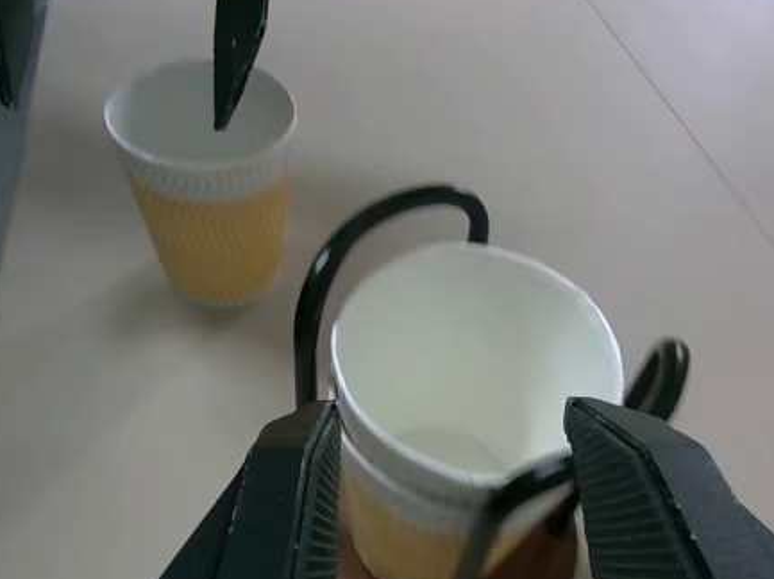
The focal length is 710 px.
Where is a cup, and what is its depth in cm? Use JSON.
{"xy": [211, 188], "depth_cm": 25.6}
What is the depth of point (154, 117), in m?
0.273
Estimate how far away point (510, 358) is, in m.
0.209
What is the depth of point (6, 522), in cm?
25.2
